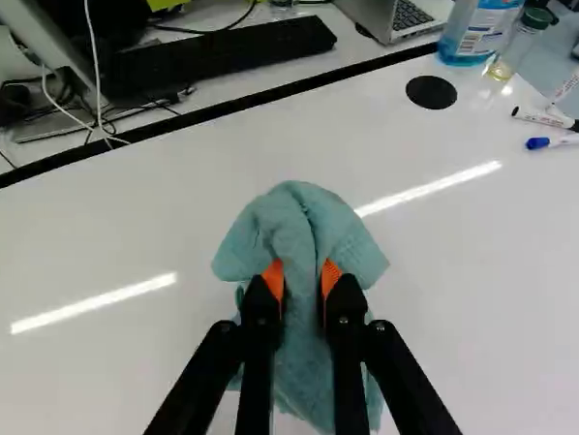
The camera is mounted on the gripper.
[request] Give the 3D distance separating the keyboard at (224,56) and the towel at (307,219).
[reply] Roughly 44.9 cm in a straight line.
[request] Along the viewing direction, how far away is the laptop at (394,9)?
[reply] 40.7 cm or so.
[request] What's the spatial distance between the point at (189,284) and the laptop at (394,9)?
[reply] Estimated: 56.0 cm.
[request] Find the depth of the keyboard at (224,56).
[reply] Roughly 44.8 cm from the viewpoint.
